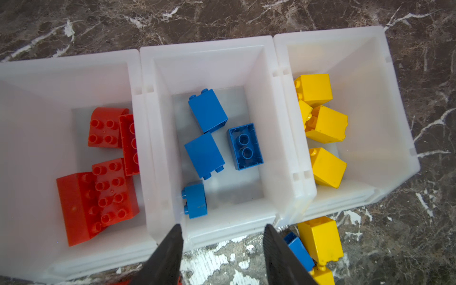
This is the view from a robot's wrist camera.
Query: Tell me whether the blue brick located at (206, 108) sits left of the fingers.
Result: yep
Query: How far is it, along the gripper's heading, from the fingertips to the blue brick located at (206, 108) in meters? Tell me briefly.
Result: 0.117m ahead.
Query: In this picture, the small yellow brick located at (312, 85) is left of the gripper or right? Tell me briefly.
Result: The small yellow brick located at (312, 85)? right.
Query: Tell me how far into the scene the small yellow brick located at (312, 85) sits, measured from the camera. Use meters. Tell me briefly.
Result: Somewhere near 0.199m.
